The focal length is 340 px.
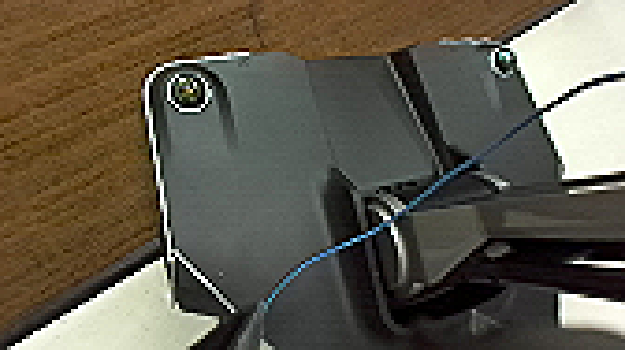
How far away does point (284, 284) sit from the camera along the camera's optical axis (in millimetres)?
377

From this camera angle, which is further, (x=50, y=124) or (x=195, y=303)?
(x=50, y=124)

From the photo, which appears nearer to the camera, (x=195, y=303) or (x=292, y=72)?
(x=195, y=303)

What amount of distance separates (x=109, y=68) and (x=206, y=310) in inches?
21.56

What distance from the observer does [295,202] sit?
1.436ft

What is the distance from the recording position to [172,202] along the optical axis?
405mm

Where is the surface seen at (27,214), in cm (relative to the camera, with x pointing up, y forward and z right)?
(-7.0, 61.2, -51.6)

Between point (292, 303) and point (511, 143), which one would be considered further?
point (511, 143)

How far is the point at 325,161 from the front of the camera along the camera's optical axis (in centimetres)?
46.4

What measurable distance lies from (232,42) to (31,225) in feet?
1.655

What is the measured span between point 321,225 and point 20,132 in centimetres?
53.1

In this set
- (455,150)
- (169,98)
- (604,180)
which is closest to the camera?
(604,180)

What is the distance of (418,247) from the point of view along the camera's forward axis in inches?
13.96

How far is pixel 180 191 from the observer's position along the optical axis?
0.409 m

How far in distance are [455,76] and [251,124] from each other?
36.6 cm

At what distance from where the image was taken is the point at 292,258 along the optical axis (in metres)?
0.412

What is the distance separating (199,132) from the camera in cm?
43.1

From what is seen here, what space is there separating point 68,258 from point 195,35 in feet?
1.615

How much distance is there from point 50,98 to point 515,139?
2.639 ft

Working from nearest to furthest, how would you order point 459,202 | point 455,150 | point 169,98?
1. point 459,202
2. point 169,98
3. point 455,150

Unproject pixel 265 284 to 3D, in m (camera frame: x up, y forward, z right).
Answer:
(-0.128, 0.394, -0.054)

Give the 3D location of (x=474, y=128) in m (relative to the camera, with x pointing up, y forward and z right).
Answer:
(0.079, 0.566, 0.272)

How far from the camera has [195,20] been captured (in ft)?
2.307
